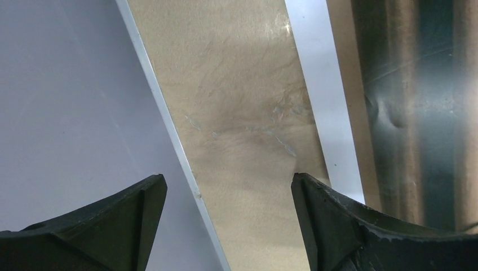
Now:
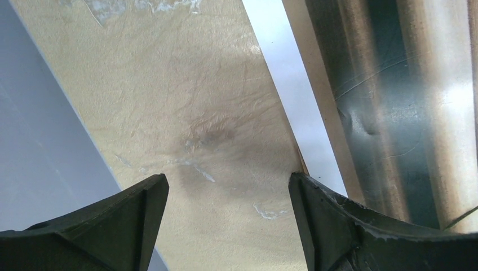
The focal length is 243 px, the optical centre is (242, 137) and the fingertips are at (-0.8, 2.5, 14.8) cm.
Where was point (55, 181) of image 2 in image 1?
[114, 136]
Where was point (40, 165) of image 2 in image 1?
[102, 117]
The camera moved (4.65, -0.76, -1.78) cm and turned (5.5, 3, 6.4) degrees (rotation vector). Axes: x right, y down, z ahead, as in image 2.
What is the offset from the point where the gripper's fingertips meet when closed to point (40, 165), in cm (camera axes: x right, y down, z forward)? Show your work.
Same point in image 1: (102, 117)
Lens distortion: small
Without the rotation = (102, 117) rotated by (-5.5, -3, -6.4) degrees = (84, 157)
Disparity in x = 84 − 40 = 44 px
Pixels from centre = 84 − 242 = -158 px
Depth = (focal length × move right − pixels from centre × move ahead) / disparity = (243 × 4.65 − (-158) × (-1.78)) / 44 = (1129.95 − 281.24) / 44 = 848.71 / 44 = 19.3 cm
Right of the camera ≈ -16.3 cm
Down from the camera ≈ 2.2 cm
From the fingertips = (right, down, depth) − fingertips = (-16.3, 2.2, 19.3) − (-0.8, 2.5, 14.8) = (-15.5, -0.3, 4.5) cm
Between the fingers? no
